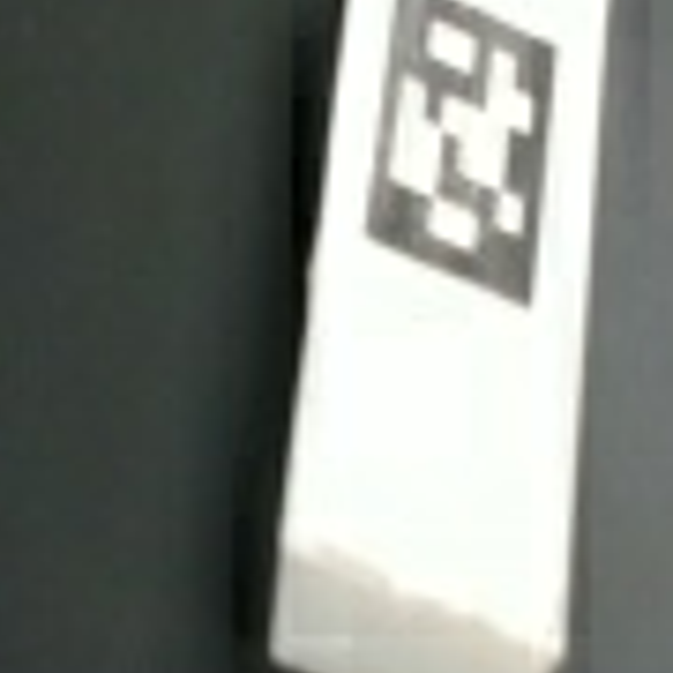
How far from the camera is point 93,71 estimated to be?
6.30 inches

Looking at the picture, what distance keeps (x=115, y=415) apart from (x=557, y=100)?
0.195 feet

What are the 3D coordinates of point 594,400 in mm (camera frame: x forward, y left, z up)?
(157, -34, -5)

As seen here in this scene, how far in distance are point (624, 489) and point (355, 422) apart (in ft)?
0.163

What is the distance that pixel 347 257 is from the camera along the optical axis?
4.93 inches

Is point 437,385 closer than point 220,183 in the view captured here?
Yes

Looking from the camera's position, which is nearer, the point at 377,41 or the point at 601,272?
the point at 377,41

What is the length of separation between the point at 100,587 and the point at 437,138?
0.052 meters

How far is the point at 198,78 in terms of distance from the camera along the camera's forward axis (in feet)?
0.529

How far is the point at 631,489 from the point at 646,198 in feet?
0.081

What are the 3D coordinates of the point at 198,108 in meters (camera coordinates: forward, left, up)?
(0.160, 0.019, 0.017)

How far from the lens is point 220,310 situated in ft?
0.507

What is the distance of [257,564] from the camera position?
0.485 ft

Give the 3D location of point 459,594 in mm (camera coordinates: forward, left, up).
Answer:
(117, -12, -14)

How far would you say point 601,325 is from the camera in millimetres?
159

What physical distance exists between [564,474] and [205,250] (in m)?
0.055

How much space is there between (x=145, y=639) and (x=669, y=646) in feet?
0.217

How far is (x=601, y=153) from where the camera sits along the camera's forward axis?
165mm

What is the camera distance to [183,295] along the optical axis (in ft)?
0.507

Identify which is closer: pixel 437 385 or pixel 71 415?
pixel 437 385

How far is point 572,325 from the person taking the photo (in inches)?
4.95
